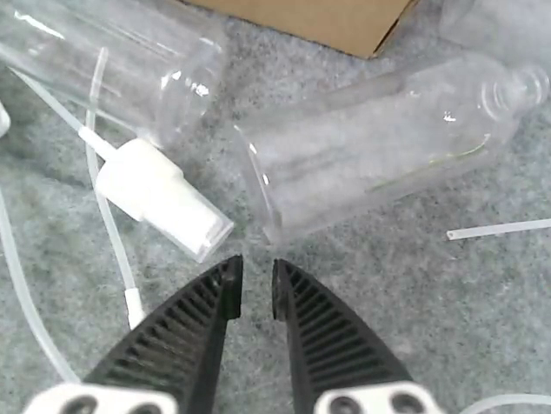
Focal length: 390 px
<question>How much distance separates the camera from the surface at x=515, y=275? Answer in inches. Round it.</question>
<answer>6</answer>
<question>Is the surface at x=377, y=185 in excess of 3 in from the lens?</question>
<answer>yes</answer>
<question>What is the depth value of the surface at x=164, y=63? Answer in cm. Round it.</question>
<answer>15</answer>
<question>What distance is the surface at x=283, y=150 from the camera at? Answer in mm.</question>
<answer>148</answer>
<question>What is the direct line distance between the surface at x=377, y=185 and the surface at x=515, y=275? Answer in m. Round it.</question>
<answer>0.06</answer>
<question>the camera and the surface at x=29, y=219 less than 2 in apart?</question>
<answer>no</answer>
